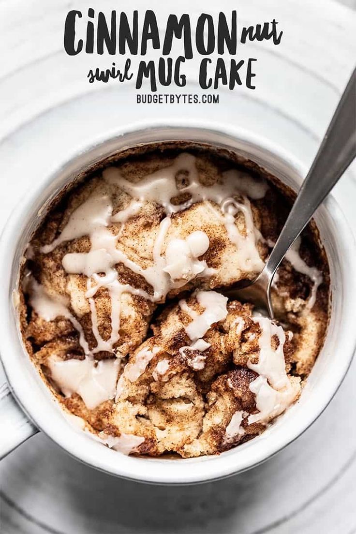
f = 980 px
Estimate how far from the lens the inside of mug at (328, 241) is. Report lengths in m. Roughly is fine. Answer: 0.25
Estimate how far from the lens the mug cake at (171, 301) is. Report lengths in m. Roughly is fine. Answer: 0.26
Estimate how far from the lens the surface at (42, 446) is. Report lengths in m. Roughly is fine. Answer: 0.28
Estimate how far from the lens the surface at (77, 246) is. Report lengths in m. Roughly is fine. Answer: 0.25
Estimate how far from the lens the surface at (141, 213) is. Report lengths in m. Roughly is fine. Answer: 0.25
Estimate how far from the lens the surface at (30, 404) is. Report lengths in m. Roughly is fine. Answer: 0.23
